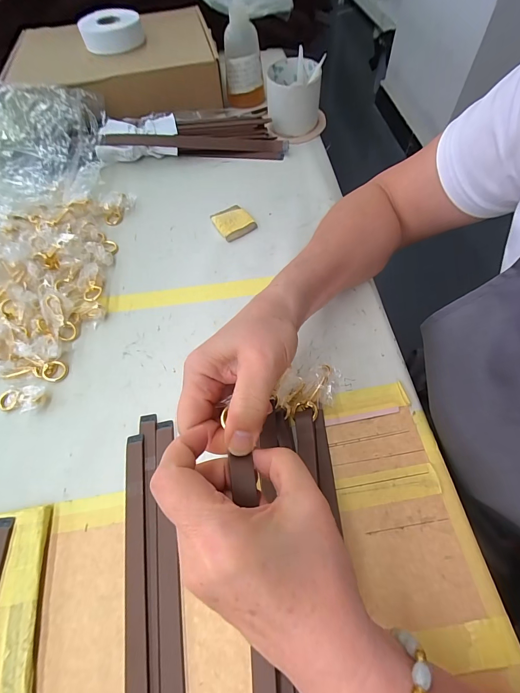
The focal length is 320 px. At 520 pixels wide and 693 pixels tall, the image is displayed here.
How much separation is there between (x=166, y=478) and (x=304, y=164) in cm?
50.2

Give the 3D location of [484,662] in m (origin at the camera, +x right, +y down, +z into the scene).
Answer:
(0.144, 0.204, 0.198)

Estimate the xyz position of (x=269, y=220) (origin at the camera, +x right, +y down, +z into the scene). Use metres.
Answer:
(0.013, -0.167, 0.434)

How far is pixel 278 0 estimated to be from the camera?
487 millimetres

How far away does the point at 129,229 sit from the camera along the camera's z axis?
0.448 meters

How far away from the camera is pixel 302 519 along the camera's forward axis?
16.1cm

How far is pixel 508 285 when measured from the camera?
0.768 feet

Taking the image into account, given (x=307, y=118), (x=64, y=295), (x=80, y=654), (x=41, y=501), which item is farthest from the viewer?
(x=307, y=118)

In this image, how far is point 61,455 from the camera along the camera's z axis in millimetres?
294

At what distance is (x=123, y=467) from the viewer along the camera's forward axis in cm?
28.4

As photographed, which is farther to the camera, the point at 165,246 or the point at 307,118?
the point at 307,118

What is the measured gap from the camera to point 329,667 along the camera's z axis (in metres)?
0.134

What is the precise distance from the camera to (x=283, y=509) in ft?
0.535

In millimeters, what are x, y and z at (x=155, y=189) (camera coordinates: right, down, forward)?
(-156, -233, 488)

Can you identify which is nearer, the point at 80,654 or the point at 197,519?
the point at 197,519

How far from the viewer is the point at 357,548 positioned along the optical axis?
23.7 cm

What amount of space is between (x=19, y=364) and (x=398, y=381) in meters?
0.384

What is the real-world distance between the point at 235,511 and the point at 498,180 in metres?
0.296

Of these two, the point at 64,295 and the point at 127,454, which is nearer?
the point at 127,454

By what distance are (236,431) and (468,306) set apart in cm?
20.5

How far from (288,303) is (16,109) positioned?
1.725 ft

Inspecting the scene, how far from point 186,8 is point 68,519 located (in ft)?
2.795

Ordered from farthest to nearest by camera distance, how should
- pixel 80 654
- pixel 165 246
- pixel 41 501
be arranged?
pixel 165 246
pixel 41 501
pixel 80 654
